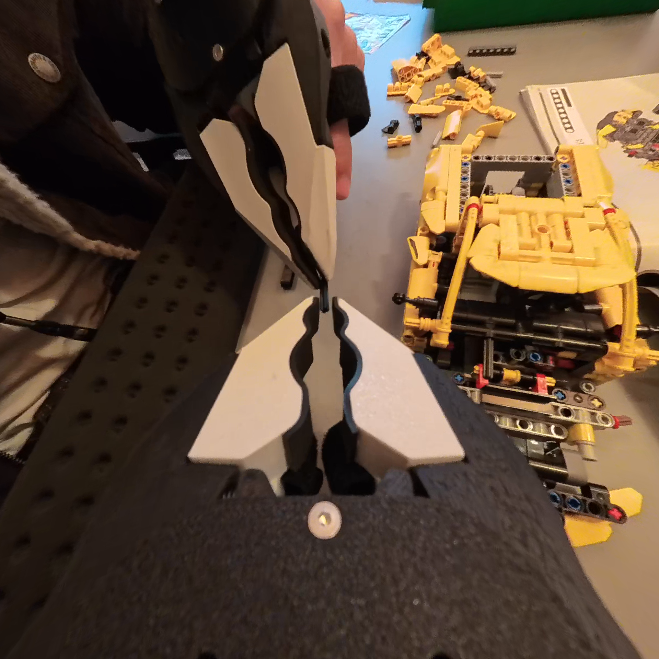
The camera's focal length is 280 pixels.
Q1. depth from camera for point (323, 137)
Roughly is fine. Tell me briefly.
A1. Estimated at 0.12m.

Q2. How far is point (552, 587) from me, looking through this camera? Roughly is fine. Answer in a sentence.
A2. I'd say 0.04m.

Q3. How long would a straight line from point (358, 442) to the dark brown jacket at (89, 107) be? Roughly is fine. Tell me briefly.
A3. Best guess: 0.32m.

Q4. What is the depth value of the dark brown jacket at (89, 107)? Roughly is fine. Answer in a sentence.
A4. I'd estimate 0.22m.

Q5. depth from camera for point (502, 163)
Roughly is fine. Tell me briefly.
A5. Estimated at 0.20m.

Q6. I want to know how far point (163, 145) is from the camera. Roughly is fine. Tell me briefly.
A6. About 0.36m from the camera.

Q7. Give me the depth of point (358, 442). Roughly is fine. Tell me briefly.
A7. About 0.07m.

